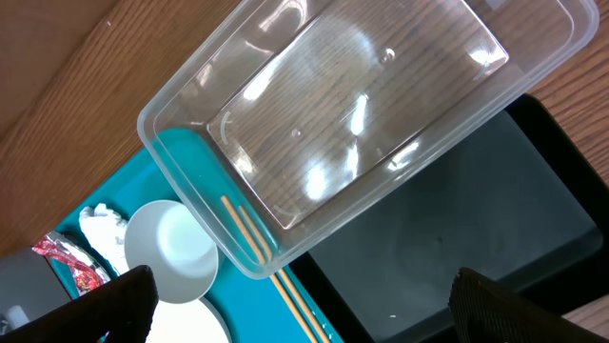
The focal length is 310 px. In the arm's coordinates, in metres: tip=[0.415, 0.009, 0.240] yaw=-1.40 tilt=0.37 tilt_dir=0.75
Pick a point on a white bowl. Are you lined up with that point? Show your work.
White bowl: pixel (169, 244)
Spot straight below the gripper: (350, 176)
Offset right in the image ≈ -0.218 m
Offset up in the image ≈ -0.090 m
Image right, in the arm's axes = (cos(yaw), sin(yaw)) = (cos(-1.40), sin(-1.40)) = (0.170, -0.985)
Image up, in the arm's axes = (-sin(yaw), cos(yaw)) = (0.985, 0.170)
Move = offset right × image right + offset up × image up = -0.218 × (0.170, -0.985) + (-0.090) × (0.985, 0.170) = (-0.126, 0.199) m
New position = tip + move = (0.415, 0.009) + (-0.126, 0.199) = (0.289, 0.208) m
Distance to move = √((-0.126)² + 0.199²) = 0.236 m
Lined up (within 0.02 m)? 0.236 ≥ 0.02, so no
